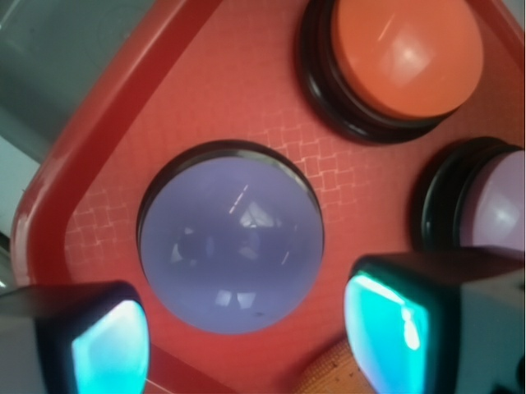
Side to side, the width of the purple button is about 70 mm.
